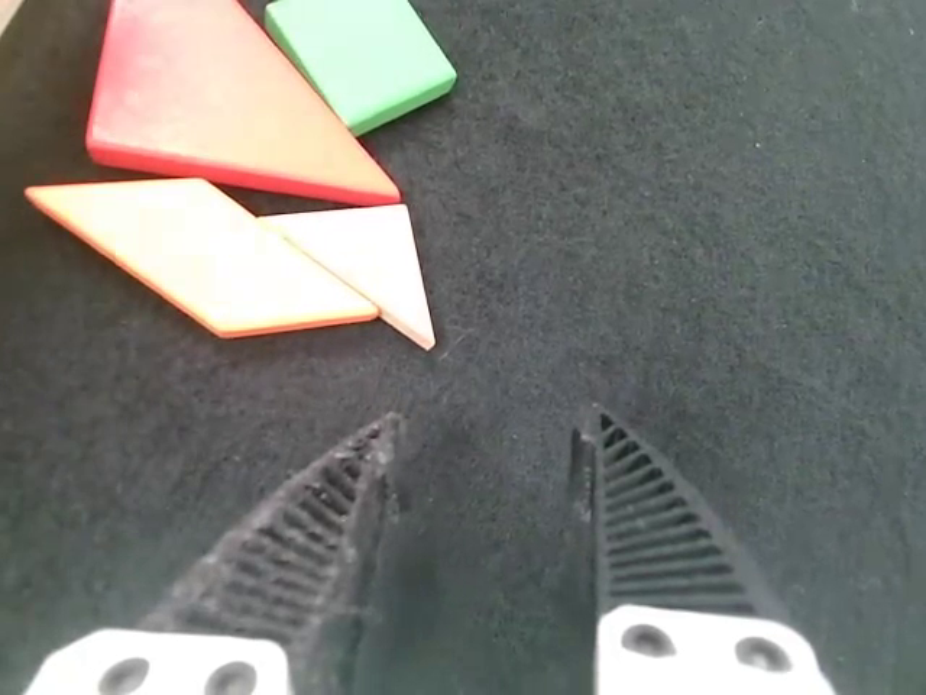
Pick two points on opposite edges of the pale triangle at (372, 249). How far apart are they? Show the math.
True span ≈ 2.3 cm
Edges: (346, 282), (407, 207)
Span in the image = sqrt((407 - 346)^2 + (282 - 207)^2) = 97 px
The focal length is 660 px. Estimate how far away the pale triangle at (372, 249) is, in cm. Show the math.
Distance from the camera = focal length * true span / span in the image = 660 * 2.3 / 97 = 15.6 cm
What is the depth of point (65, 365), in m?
0.131
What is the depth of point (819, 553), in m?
0.173
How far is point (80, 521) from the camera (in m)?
0.126
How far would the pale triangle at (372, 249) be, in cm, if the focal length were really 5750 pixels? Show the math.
Distance from the camera = focal length * true span / span in the image = 5750 * 2.3 / 97 = 136.3 cm
